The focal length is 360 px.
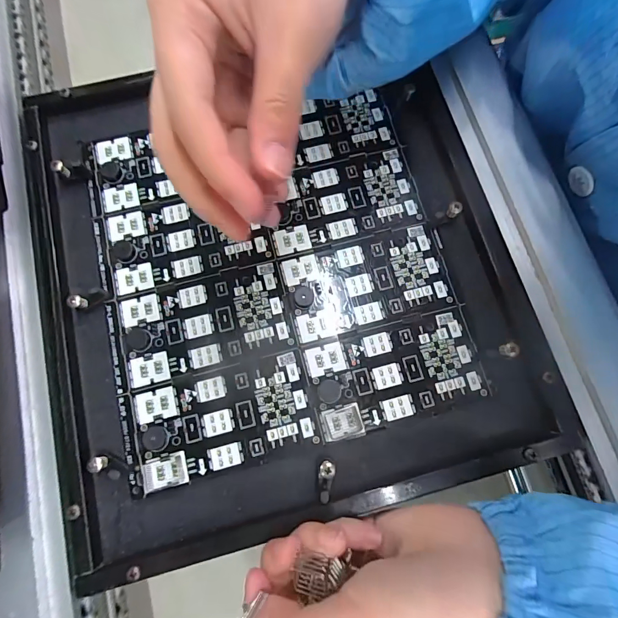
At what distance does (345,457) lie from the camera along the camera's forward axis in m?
0.198

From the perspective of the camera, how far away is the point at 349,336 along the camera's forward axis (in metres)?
0.214

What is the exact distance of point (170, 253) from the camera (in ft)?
0.738

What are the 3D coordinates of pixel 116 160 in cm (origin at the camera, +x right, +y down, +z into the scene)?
(-12.7, -9.8, 23.9)

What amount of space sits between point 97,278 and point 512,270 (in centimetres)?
25.4

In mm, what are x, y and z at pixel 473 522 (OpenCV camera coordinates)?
(74, 96, 162)

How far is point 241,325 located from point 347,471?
0.101 metres

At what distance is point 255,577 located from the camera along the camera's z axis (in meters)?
0.162

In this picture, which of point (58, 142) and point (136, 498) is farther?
point (58, 142)

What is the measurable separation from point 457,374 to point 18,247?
27.5 centimetres

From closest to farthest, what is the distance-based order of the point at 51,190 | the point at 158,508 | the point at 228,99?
the point at 228,99, the point at 158,508, the point at 51,190

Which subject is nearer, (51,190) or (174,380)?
(174,380)

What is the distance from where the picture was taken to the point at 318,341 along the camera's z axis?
21.3 cm

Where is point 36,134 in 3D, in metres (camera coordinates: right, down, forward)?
(-0.177, -0.113, 0.234)

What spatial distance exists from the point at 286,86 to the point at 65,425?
19.7cm

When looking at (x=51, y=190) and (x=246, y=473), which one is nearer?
(x=246, y=473)

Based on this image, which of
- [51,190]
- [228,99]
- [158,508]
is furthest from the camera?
[51,190]

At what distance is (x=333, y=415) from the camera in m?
0.204

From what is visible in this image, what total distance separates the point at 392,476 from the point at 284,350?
0.090 m

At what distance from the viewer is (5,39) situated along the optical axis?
265mm

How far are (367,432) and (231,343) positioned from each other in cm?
9.2

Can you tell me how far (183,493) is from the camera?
0.194 metres

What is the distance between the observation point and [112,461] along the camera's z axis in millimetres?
195
